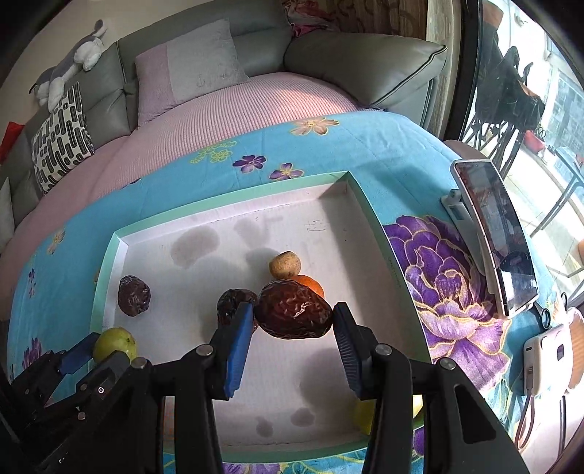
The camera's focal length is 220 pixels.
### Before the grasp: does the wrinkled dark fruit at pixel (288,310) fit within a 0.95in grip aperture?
no

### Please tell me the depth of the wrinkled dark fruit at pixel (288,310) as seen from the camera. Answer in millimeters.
I'd estimate 105mm.

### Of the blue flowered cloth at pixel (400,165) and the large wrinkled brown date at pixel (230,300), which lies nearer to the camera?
The large wrinkled brown date is in front.

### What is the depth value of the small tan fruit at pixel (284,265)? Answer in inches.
That's 6.8in.

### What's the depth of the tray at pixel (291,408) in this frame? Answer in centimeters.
Close to 13.4cm.

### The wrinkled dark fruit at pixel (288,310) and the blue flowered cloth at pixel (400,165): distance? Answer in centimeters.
approx 25.0cm

